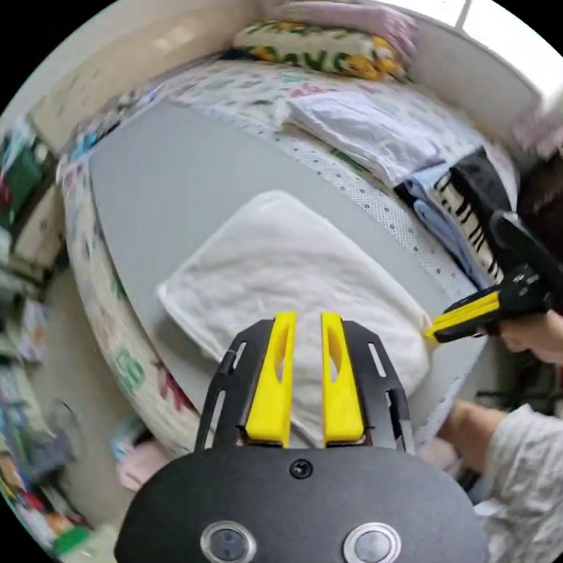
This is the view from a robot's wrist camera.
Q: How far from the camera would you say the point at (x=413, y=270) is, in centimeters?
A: About 36.3 centimeters.
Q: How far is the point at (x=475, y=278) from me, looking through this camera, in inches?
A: About 14.4 inches.
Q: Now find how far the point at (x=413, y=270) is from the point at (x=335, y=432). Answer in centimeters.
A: About 40.8 centimeters.
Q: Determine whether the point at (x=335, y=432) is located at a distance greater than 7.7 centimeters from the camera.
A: No.
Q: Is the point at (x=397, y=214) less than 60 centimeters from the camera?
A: Yes.
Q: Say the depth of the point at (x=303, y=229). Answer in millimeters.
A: About 373 millimeters.
